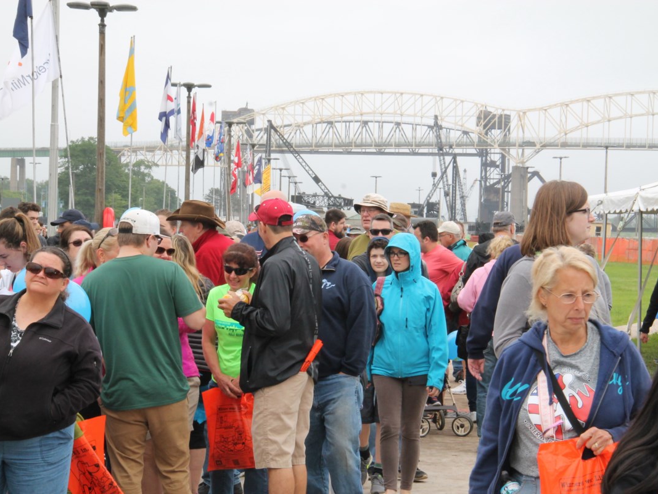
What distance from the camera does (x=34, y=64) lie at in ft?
58.9

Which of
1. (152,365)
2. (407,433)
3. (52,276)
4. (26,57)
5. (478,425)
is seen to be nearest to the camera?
(52,276)

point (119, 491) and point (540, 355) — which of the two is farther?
point (119, 491)

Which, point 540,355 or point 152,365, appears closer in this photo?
point 540,355

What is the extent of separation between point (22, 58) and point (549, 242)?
15903mm

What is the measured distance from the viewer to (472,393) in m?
10.4

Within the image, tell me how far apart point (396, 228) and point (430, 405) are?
2165 millimetres

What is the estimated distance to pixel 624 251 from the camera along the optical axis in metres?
65.4

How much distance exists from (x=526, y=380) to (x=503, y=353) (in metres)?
0.20

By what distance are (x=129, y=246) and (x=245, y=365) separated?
1.07 metres

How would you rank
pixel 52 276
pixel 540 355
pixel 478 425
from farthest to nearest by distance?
1. pixel 478 425
2. pixel 52 276
3. pixel 540 355

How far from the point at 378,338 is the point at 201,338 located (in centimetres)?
145

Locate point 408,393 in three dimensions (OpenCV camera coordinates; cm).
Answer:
(65, 119, 696)

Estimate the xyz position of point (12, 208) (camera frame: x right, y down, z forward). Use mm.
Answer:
(-3452, -421, 9435)

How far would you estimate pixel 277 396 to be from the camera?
213 inches

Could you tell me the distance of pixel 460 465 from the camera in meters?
8.46

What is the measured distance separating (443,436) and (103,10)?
12.8 m

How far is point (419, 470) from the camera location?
7.99 meters

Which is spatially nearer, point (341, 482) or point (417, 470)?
point (341, 482)

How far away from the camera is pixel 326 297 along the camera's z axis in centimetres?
615

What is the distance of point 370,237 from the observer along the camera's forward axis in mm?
8806

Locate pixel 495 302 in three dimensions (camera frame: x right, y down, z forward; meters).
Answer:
(1.01, 0.34, 5.17)

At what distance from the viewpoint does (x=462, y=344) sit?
954cm
